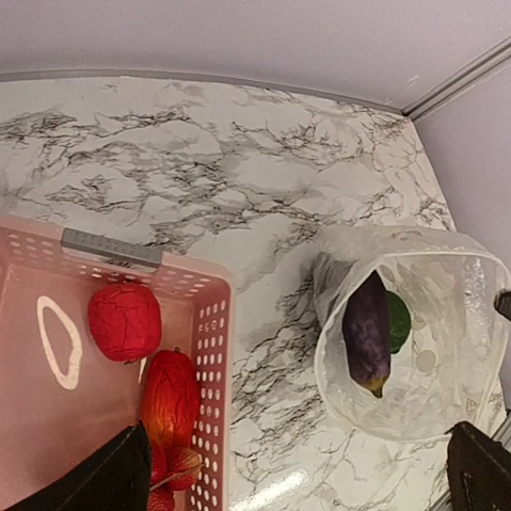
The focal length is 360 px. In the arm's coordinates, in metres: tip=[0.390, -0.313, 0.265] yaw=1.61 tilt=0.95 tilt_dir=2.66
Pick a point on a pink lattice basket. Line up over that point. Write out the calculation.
Pink lattice basket: pixel (26, 415)
Going straight down, the gripper lands at: (150, 405)
Gap right in the image ≈ -0.109 m
Gap up in the image ≈ -0.023 m
Image right, in the arm's axes = (cos(yaw), sin(yaw)) = (cos(1.61), sin(1.61)) = (-0.039, 0.999)
Image up, in the arm's axes = (-sin(yaw), cos(yaw)) = (-0.999, -0.039)
Move = gap right × image right + gap up × image up = -0.109 × (-0.039, 0.999) + (-0.023) × (-0.999, -0.039) = (0.027, -0.108) m
Goal = tip + move = (0.390, -0.313) + (0.027, -0.108) = (0.417, -0.421) m
Distance to move = √(0.027² + (-0.108)²) = 0.111 m
Already lined up (within 0.02 m)? 0.111 ≥ 0.02, so no
